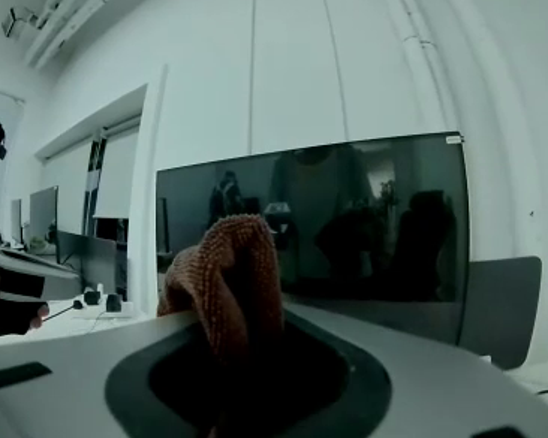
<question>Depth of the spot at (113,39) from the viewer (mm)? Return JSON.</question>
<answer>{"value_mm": 1203}</answer>
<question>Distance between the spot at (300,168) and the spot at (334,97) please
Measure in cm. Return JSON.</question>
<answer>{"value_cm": 39.2}</answer>
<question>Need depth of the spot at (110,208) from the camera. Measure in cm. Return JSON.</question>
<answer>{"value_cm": 123.8}</answer>
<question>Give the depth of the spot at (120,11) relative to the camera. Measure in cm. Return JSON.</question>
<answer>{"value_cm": 125.6}</answer>
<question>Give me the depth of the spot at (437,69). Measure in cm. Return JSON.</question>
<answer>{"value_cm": 43.2}</answer>
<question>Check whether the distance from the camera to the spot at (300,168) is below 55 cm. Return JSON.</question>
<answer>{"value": true}</answer>
